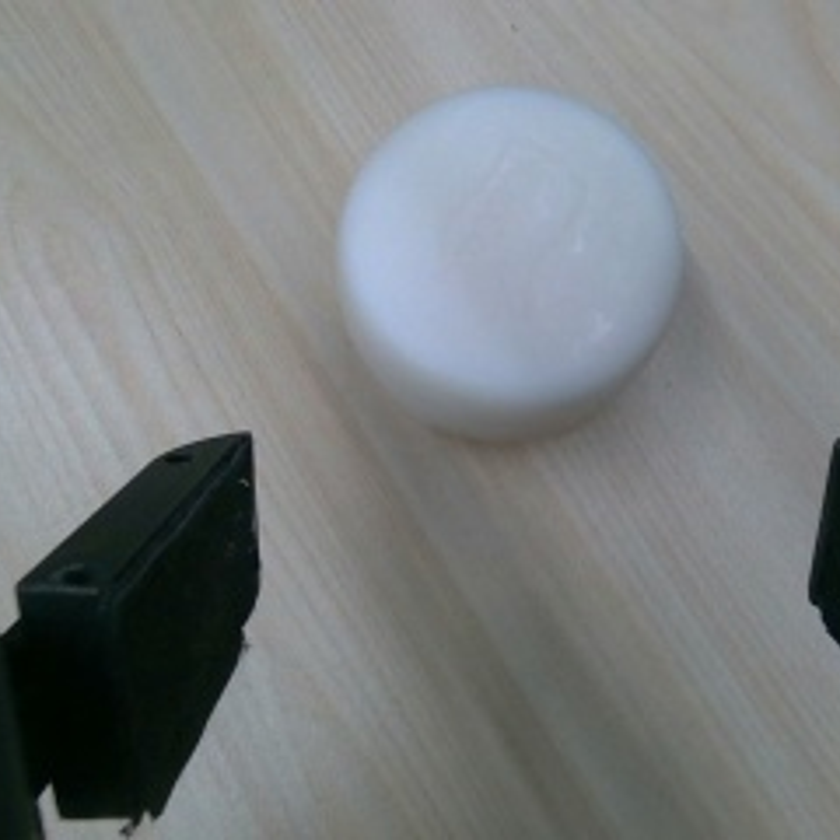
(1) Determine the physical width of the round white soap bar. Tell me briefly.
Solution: I'd say 64 mm.
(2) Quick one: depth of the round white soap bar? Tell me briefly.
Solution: It's 135 mm away.
